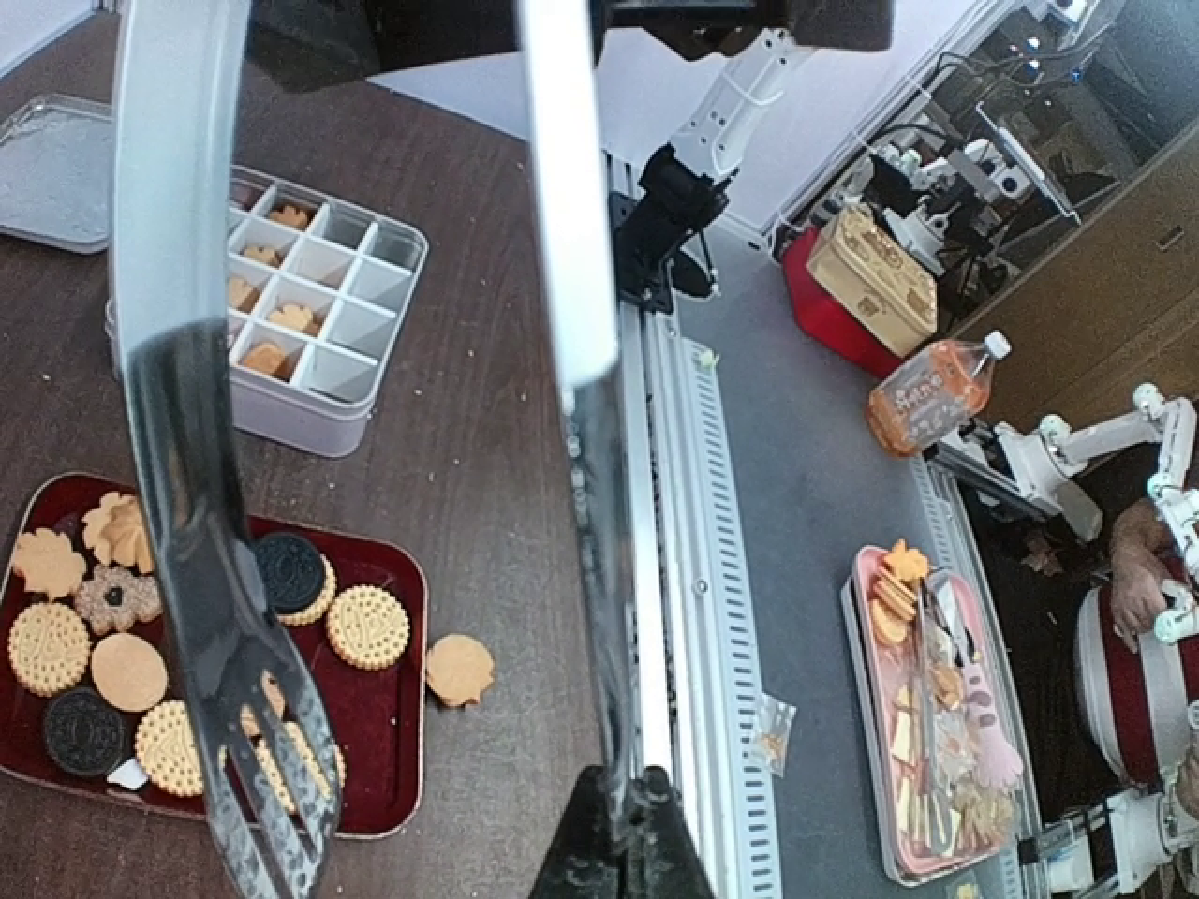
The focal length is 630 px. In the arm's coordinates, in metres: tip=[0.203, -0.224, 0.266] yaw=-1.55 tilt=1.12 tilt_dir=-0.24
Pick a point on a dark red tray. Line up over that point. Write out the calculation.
Dark red tray: pixel (377, 707)
Going straight down, the gripper lands at: (389, 825)
Error right in the image ≈ -0.013 m
Error up in the image ≈ 0.065 m
Image right, in the arm's axes = (cos(yaw), sin(yaw)) = (cos(-1.55), sin(-1.55)) = (0.021, -1.000)
Image up, in the arm's axes = (-sin(yaw), cos(yaw)) = (1.000, 0.021)
Move = error right × image right + error up × image up = -0.013 × (0.021, -1.000) + 0.065 × (1.000, 0.021) = (0.065, 0.014) m
Target = tip + move = (0.203, -0.224) + (0.065, 0.014) = (0.268, -0.210) m
Distance to move = √(0.065² + 0.014²) = 0.066 m
Lined up to begin with (within 0.02 m)? 0.066 ≥ 0.02, so no
